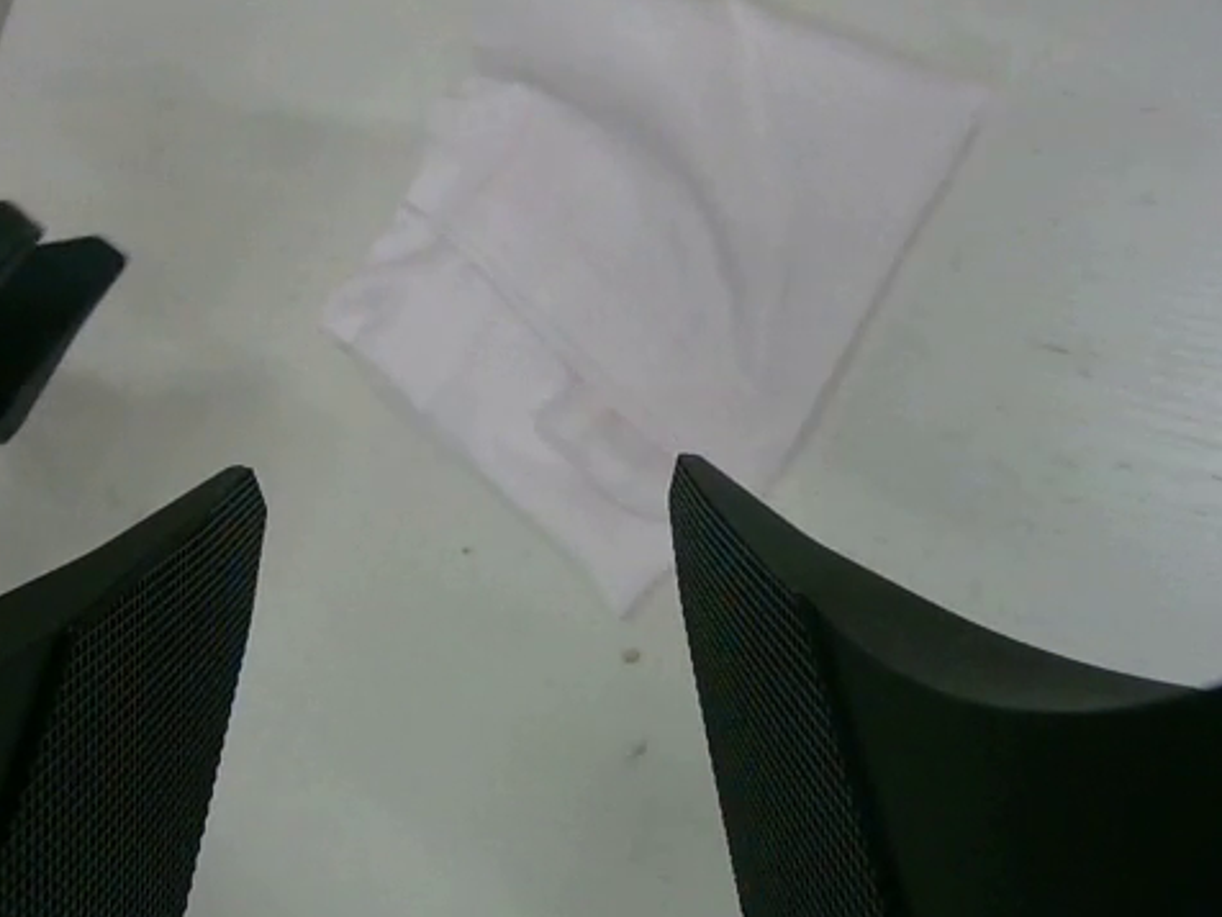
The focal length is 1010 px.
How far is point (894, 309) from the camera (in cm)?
28.2
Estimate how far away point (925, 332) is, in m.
0.275
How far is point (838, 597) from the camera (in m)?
0.092
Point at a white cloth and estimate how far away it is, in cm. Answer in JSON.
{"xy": [666, 204], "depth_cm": 32.9}
